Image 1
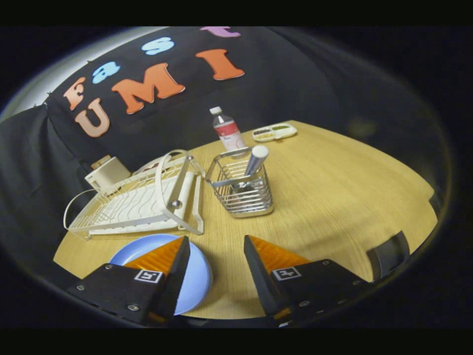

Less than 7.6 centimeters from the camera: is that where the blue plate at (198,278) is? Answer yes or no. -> no
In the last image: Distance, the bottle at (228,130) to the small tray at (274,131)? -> 18.6 centimeters
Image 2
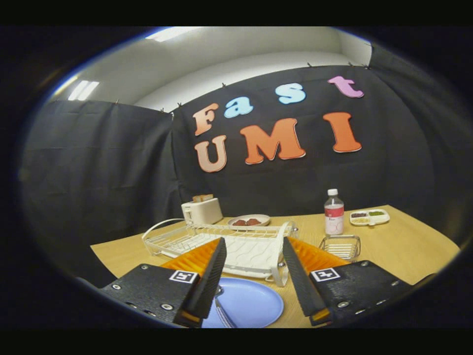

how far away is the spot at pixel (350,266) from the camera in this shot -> 6.2 centimeters
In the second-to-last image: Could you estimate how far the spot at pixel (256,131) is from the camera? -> 58.1 centimeters
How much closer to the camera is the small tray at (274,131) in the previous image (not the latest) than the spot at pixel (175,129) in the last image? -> 65.5 centimeters
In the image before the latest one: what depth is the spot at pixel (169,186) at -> 44.0 centimeters
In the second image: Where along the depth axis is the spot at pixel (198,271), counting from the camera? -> 8.3 centimeters
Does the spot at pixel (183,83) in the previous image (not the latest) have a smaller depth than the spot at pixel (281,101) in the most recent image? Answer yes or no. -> yes
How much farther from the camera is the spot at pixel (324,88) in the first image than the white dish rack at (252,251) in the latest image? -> 19.4 centimeters
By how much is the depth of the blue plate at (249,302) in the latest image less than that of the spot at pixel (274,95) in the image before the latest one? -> 44.4 centimeters
